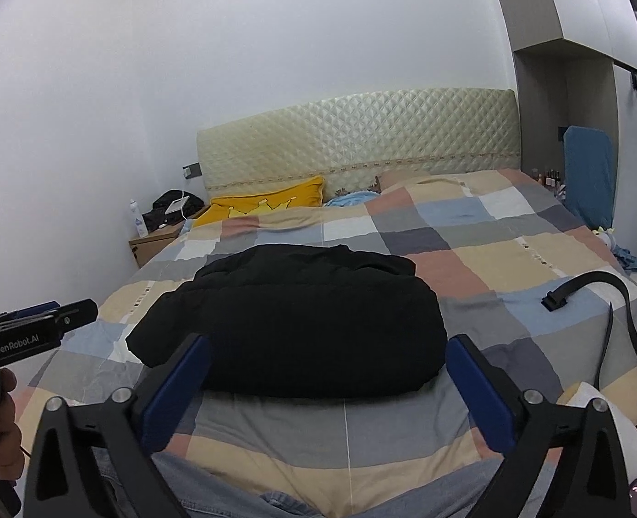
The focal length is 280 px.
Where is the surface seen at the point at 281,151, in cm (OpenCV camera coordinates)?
(-19.3, -54.6, 135.4)

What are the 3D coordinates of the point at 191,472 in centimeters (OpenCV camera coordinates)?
(-17.4, 28.9, 27.0)

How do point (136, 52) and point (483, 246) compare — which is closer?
point (483, 246)

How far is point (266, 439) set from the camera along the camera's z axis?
0.349m

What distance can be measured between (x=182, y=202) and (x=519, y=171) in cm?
183.4

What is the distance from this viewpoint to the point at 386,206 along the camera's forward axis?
41.81 inches

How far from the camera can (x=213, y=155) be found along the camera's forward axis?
4.667 ft

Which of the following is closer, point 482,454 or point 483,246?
point 482,454

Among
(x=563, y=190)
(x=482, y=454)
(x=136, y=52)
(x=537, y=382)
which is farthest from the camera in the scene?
(x=136, y=52)

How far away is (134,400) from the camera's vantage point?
6.4 cm

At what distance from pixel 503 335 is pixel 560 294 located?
19.4 cm

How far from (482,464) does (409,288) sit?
30.0 centimetres

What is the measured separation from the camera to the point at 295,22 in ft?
3.550

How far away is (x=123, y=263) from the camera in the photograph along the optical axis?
136.7cm

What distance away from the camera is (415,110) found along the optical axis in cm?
114.5

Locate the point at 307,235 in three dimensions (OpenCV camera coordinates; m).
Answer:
(-0.039, -0.083, 1.011)

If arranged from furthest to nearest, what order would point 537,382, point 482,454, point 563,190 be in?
point 563,190 → point 537,382 → point 482,454

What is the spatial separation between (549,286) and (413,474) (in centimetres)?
53.4

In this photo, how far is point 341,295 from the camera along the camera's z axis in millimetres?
419

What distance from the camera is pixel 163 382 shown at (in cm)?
7.5

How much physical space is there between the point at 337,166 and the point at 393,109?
402 mm

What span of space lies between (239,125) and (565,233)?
1.539 metres

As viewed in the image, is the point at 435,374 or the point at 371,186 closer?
the point at 435,374
